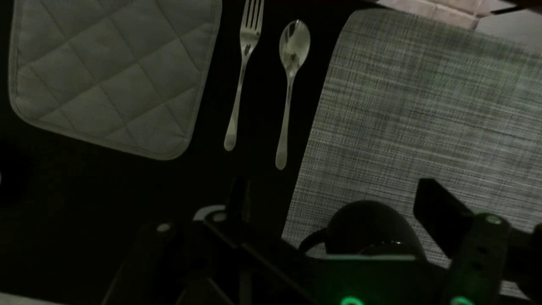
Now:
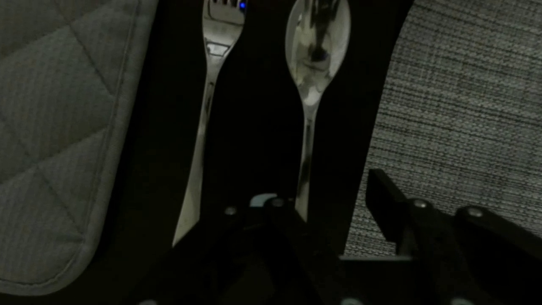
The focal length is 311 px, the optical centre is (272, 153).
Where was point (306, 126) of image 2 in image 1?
[288, 87]
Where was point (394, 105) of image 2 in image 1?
[332, 78]
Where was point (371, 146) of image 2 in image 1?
[321, 98]
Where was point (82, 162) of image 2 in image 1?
[185, 101]
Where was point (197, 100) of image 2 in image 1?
[237, 73]
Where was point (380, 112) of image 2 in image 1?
[325, 81]
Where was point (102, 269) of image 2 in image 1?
[193, 151]
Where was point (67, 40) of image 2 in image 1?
[178, 44]
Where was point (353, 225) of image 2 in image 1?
[310, 136]
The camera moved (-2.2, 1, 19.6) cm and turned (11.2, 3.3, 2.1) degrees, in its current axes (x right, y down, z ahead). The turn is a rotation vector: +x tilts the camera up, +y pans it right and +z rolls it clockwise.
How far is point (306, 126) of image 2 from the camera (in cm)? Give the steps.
Match in image 1: (288, 87)
Lens distortion: small
Without the rotation = (288, 87) rotated by (-11.2, -3.3, -2.1) degrees = (269, 149)
Parallax in x = 269 - 306 = -37 px
Pixels from centre = 269 - 272 = -3 px
Depth = (focal length * move right - pixels from centre * move ahead) / parallax = (311 * (-2.2) - (-3) * 19.6) / (-37) = (-684.2 - (-58.8)) / (-37) = -625.4 / (-37) = 16.9 cm
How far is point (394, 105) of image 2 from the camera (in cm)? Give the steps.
Match in image 1: (332, 78)
Lens distortion: small
Without the rotation = (332, 78) rotated by (-11.2, -3.3, -2.1) degrees = (311, 139)
Parallax in x = 311 - 394 = -83 px
Pixels from centre = 311 - 272 = 39 px
Depth = (focal length * move right - pixels from centre * move ahead) / parallax = (311 * (-2.2) - 39 * 19.6) / (-83) = (-684.2 - 764.4) / (-83) = -1448.6 / (-83) = 17.5 cm
